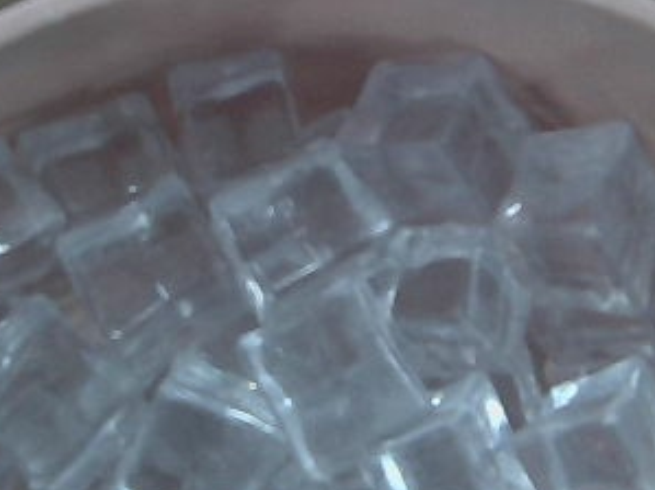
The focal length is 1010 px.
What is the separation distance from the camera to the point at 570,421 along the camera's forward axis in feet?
0.59

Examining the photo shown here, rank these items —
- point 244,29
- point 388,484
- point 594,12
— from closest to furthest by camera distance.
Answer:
point 594,12, point 244,29, point 388,484

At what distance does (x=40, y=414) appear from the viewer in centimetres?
16.3

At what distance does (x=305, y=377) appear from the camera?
0.555 ft

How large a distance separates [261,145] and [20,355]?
0.05 m

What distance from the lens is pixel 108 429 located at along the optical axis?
164mm

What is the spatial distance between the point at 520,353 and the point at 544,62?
0.170 ft

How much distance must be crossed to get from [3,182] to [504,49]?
0.268 ft

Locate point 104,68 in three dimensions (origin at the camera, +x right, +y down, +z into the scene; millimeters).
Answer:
(-35, -27, 153)

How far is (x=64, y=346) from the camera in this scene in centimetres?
16.3

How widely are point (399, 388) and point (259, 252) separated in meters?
0.03

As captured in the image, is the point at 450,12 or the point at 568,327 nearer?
the point at 450,12

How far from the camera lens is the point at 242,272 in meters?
0.17

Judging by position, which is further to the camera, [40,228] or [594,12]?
[40,228]

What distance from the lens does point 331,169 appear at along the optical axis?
16.8 centimetres

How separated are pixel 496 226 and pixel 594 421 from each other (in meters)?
0.04

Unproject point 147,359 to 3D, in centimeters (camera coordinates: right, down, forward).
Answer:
(-2.9, 1.8, 16.5)

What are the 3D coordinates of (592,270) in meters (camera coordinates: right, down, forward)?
(0.044, 0.004, 0.173)

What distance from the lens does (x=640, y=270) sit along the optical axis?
0.564 ft

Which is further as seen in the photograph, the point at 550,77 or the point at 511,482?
the point at 511,482

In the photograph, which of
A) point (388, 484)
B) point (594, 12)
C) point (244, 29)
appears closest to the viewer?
point (594, 12)

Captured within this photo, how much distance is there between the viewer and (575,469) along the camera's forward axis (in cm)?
18.2
